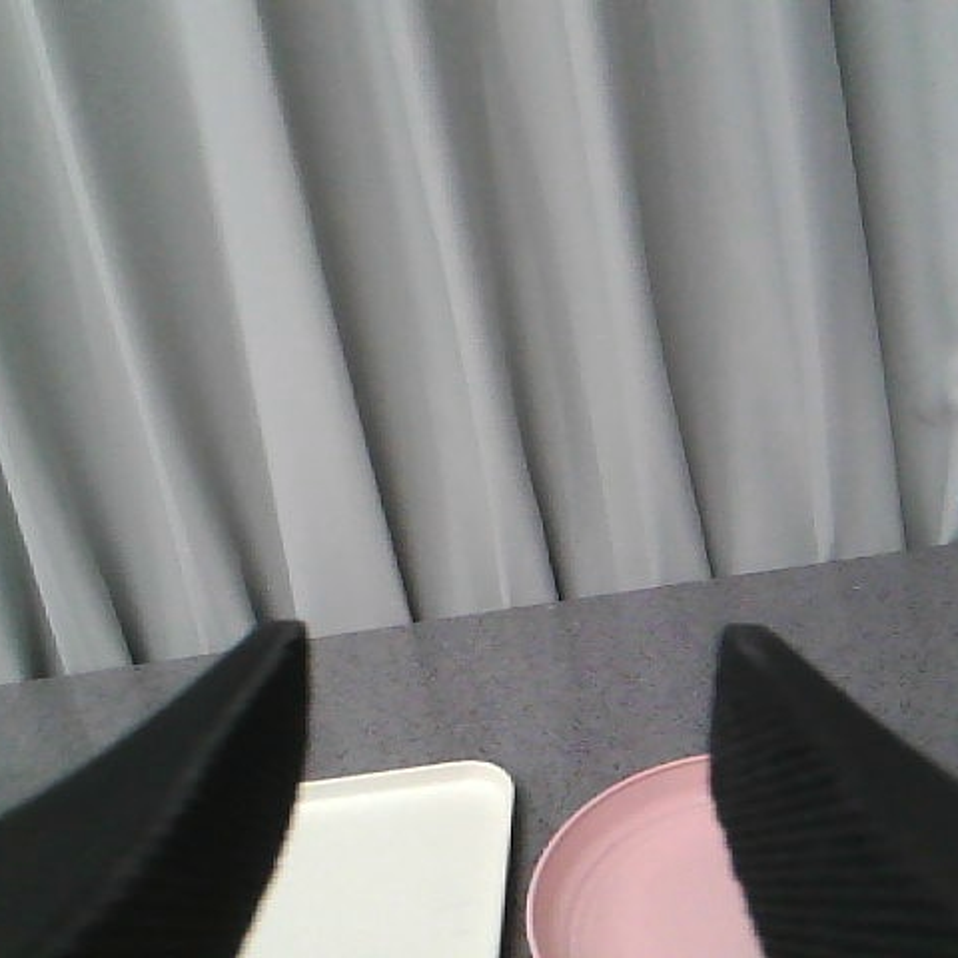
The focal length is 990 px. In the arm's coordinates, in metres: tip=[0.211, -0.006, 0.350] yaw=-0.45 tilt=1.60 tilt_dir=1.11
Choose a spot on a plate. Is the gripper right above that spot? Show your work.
Plate: pixel (633, 879)
Spot straight below the gripper: below the image
Offset right in the image: about 0.007 m
Offset up in the image: about 0.287 m
Image right, in the arm's axes = (cos(yaw), sin(yaw)) = (cos(-0.45), sin(-0.45)) = (0.900, -0.435)
Image up, in the arm's axes = (-sin(yaw), cos(yaw)) = (0.435, 0.900)
Move = offset right * image right + offset up * image up = 0.007 * (0.900, -0.435) + 0.287 * (0.435, 0.900) = (0.131, 0.255) m
Target = tip + move = (0.211, -0.006) + (0.131, 0.255) = (0.342, 0.249) m
Distance to move = sqrt(0.131^2 + 0.255^2) = 0.287 m
Lined up (within 0.02 m)? 0.287 >= 0.02, so no
